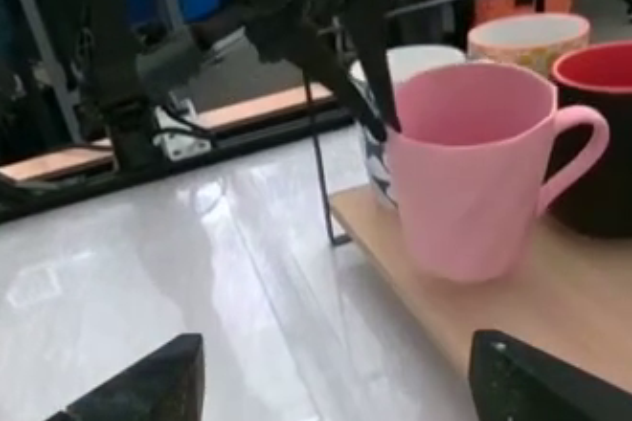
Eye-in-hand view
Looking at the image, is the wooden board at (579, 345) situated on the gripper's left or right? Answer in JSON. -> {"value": "right"}
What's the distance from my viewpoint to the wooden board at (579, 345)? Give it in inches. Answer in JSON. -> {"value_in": 13.1}
